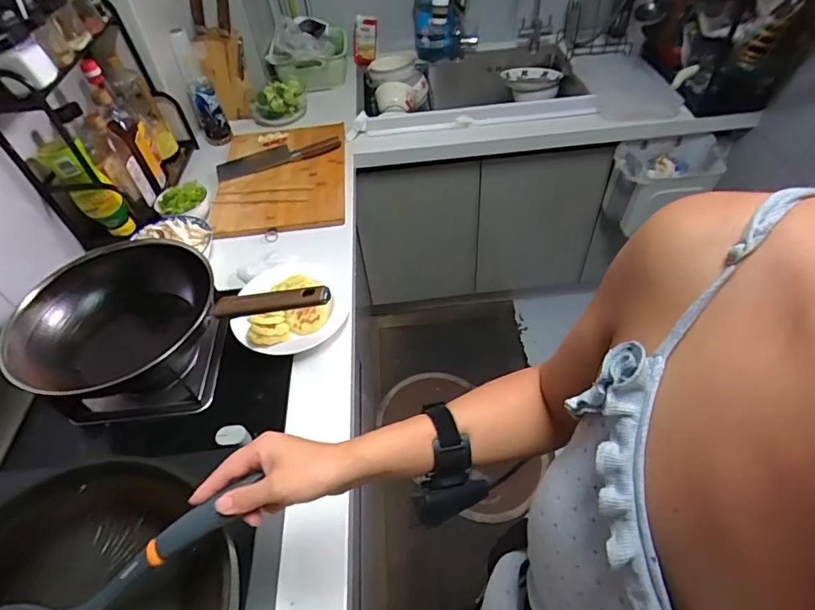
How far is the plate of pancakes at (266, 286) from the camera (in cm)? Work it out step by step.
Endpoints: (229, 321), (346, 320)
True size ~ 21.1 cm
Size in pixels = sqrt((346 - 229)**2 + (321 - 320)**2) = 117 px
Focal length ~ 480 px
Depth = focal length * true size / size in pixels = 480 * 21.1 / 117 = 86.6 cm
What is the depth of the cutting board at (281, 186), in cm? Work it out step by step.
Endpoints: (217, 184), (345, 184)
True size ~ 30.6 cm
Size in pixels = 345 - 217 = 128 px
Depth = focal length * true size / size in pixels = 480 * 30.6 / 128 = 114.8 cm
